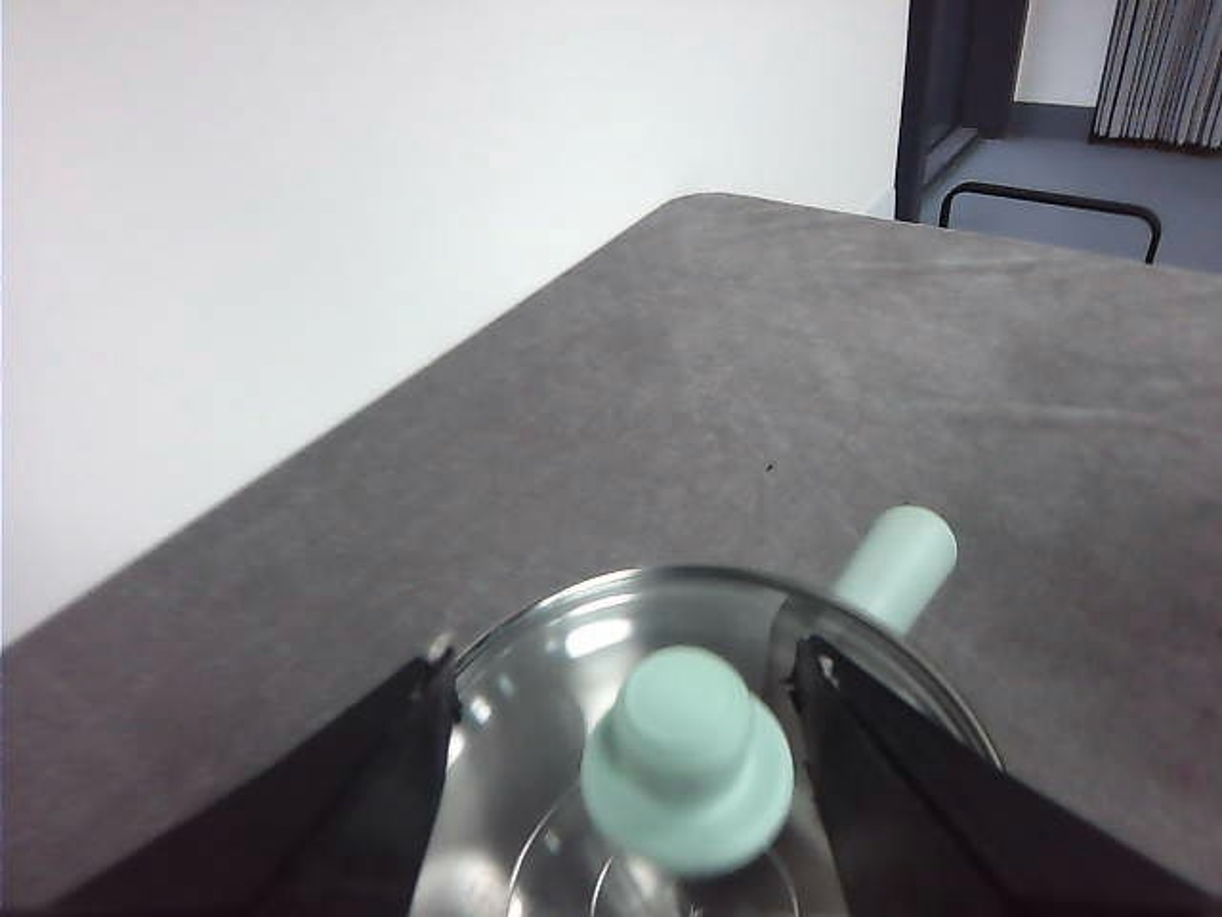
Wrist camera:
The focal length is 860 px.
Operator: Does the width of the knob exceed 3 cm? (yes/no)
Robot: yes
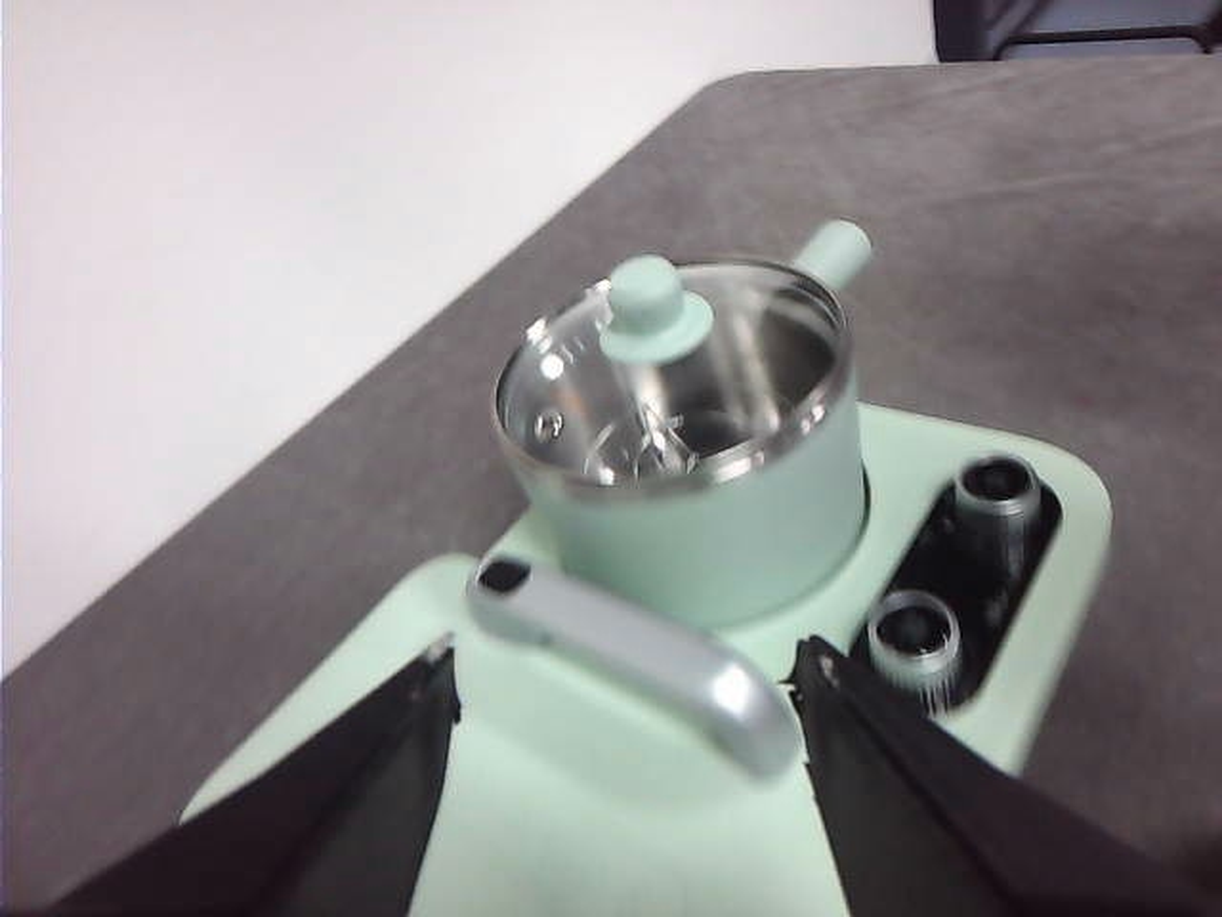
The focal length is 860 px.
Operator: Does the width of the small steamer exceed 6 cm? (yes/no)
Robot: yes
